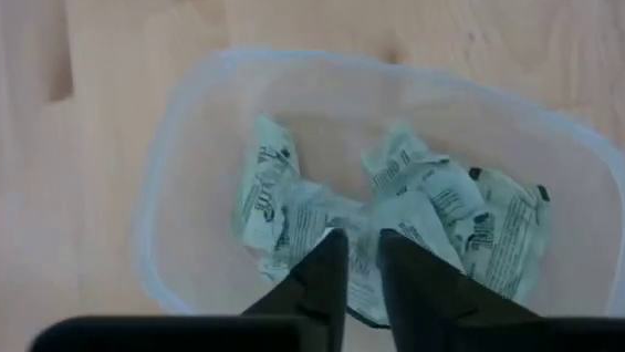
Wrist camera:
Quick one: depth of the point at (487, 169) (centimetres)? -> Approx. 11.9 centimetres.
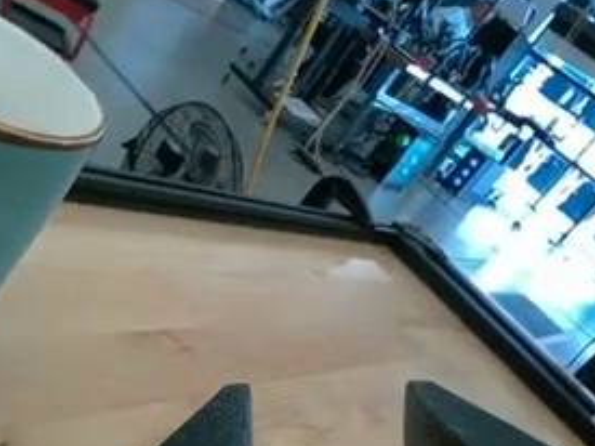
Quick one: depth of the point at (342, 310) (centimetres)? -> Approx. 58.8 centimetres.
